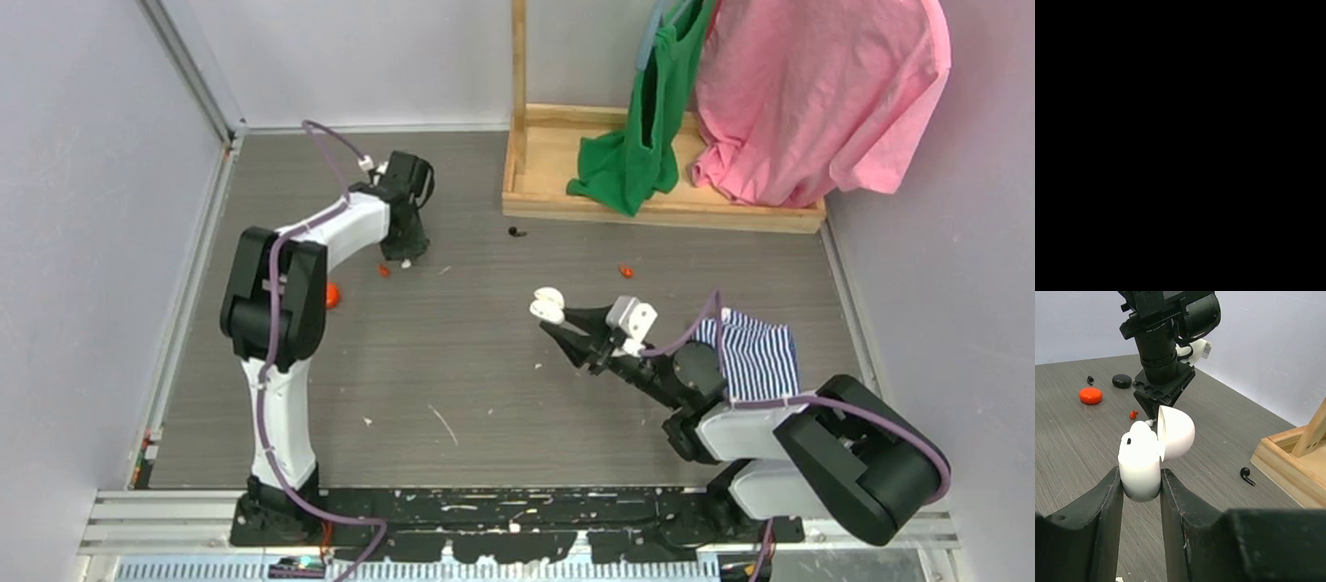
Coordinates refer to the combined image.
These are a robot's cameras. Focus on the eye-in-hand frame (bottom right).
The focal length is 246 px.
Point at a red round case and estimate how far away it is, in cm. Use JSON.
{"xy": [1091, 394], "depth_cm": 51.6}
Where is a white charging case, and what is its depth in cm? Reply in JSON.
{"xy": [1141, 458], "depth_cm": 11.5}
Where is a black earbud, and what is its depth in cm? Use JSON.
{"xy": [1245, 472], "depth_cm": 39.9}
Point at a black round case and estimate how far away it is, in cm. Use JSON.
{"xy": [1122, 381], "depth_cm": 58.8}
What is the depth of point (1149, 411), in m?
0.457
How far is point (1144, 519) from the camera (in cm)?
31.9
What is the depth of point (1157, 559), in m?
0.280
